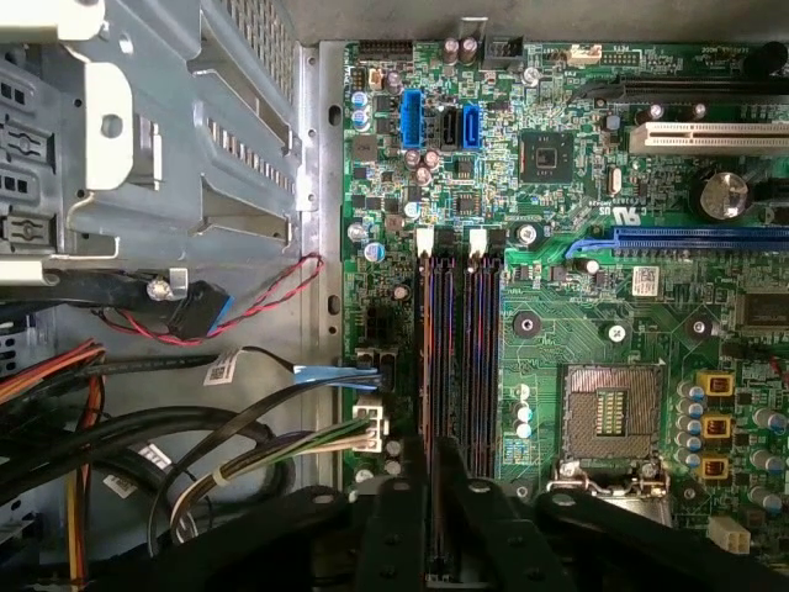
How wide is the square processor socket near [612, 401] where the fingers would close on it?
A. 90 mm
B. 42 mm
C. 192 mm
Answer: B
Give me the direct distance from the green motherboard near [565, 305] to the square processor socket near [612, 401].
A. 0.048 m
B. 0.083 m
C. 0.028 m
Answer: A
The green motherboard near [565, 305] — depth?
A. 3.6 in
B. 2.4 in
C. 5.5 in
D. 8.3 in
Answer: D
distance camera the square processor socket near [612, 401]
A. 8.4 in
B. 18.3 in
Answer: A
